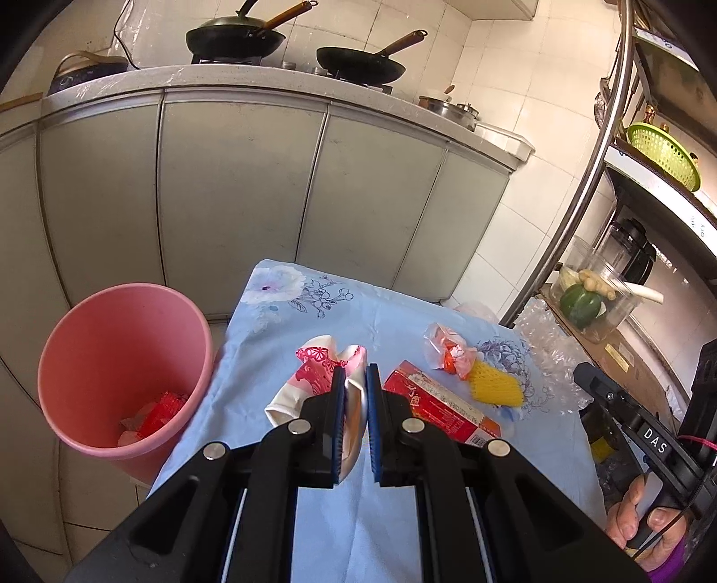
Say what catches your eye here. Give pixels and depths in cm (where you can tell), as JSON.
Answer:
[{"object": "yellow foam net", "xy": [493, 386]}, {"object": "crumpled pink-and-white paper cup", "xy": [313, 368]}, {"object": "blue floral tablecloth", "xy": [287, 341], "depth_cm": 29.5}, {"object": "pink trash bin", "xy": [112, 332]}, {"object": "red carton", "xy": [439, 404], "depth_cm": 24.7}]

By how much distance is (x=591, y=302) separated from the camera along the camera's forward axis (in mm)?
417

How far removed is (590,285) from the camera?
0.408 metres

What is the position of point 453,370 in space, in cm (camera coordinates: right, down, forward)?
(11.8, 8.0, 31.6)

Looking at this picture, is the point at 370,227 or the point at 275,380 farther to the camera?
the point at 370,227

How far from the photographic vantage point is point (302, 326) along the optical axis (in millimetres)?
316

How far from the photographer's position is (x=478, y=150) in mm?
767

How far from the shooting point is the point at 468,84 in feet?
3.160

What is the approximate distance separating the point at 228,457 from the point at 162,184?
0.685 metres

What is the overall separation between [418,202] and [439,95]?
0.664 metres

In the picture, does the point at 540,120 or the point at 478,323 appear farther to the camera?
the point at 540,120

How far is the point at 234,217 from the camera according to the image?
640mm

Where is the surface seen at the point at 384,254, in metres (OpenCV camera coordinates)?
(0.098, -0.172, 0.944)

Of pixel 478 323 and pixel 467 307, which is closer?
pixel 478 323

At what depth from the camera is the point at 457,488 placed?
53 mm

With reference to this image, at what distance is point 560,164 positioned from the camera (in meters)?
0.702

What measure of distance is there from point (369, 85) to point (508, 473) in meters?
1.039

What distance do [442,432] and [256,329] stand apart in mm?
243
